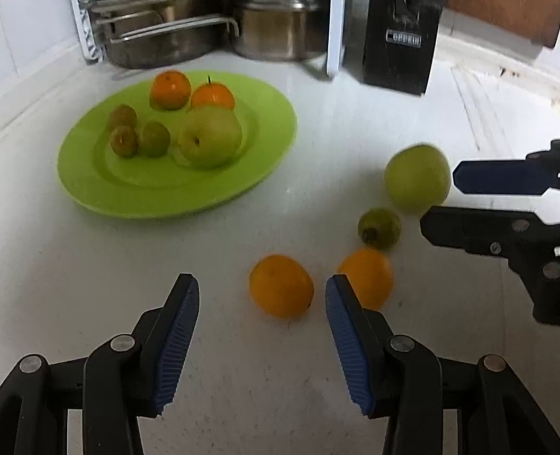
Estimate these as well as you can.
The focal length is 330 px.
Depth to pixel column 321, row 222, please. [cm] 22.3
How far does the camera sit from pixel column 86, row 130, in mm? 267
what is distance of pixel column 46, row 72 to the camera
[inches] 13.8
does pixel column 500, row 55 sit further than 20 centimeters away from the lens yes
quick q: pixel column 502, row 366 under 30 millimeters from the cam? no
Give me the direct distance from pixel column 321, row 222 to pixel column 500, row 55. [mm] 481
